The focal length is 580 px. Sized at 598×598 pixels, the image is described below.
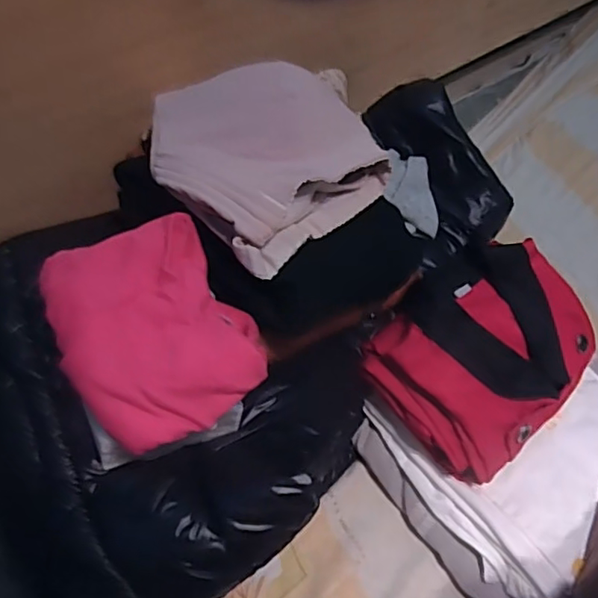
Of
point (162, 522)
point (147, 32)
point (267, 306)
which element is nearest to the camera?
point (162, 522)

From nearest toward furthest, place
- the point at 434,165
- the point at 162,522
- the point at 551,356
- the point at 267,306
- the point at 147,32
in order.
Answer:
the point at 162,522, the point at 267,306, the point at 147,32, the point at 551,356, the point at 434,165

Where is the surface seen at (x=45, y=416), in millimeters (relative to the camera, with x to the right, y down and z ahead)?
(-171, 80, 402)

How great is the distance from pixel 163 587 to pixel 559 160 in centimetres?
75.9

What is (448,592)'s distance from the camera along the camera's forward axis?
491 mm

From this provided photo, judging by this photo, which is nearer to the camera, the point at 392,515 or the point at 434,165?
the point at 392,515

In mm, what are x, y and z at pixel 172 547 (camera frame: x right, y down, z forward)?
(-74, 146, 348)

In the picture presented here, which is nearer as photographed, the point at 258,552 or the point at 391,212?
the point at 258,552

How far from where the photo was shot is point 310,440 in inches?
16.30

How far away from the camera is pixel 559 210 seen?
2.497 ft

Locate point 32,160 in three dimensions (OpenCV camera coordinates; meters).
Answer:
(-0.217, -0.113, 0.480)

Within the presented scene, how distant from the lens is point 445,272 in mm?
521

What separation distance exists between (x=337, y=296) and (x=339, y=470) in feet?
0.571

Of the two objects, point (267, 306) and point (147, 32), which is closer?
point (267, 306)

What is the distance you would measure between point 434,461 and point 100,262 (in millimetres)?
314

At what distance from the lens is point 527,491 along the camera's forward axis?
0.510 meters

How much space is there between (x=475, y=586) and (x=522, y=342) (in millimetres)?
206

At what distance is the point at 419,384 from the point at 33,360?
288 millimetres

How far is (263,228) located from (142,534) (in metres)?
0.200

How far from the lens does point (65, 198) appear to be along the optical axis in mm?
513

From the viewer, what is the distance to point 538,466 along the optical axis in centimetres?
53.3

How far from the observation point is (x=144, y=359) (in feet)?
1.130

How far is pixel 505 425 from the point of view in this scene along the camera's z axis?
480 millimetres
